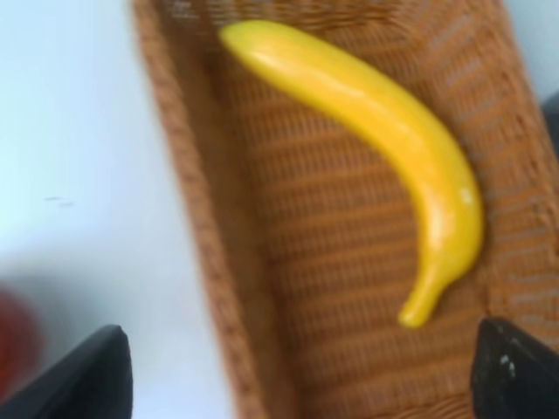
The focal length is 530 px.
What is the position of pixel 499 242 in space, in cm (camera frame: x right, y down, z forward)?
(11.8, 1.6, 29.4)

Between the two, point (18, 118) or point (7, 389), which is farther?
point (18, 118)

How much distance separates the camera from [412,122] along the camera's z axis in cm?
28.3

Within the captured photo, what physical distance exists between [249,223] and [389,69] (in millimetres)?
126

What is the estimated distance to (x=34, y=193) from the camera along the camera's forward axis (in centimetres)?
29.5

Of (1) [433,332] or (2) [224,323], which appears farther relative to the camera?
(1) [433,332]

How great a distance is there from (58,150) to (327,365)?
0.191 metres

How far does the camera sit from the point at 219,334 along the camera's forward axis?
0.240 metres

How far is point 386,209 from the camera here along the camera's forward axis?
0.306m

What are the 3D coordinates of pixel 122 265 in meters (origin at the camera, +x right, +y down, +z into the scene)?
(-0.090, 0.030, 0.296)

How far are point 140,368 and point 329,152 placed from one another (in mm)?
160

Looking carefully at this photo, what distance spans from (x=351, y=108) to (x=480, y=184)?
8.5 cm

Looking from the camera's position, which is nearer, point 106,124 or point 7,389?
point 7,389

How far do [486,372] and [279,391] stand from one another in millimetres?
181

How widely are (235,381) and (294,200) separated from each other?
107 mm

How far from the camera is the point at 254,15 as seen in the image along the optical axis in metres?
0.295

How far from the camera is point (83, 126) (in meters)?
0.303

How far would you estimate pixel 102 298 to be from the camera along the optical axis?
292 millimetres

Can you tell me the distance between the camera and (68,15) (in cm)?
31.0

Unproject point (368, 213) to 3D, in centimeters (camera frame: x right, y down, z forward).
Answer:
(4.8, 0.0, 30.4)

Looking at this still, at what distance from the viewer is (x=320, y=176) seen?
0.303 meters
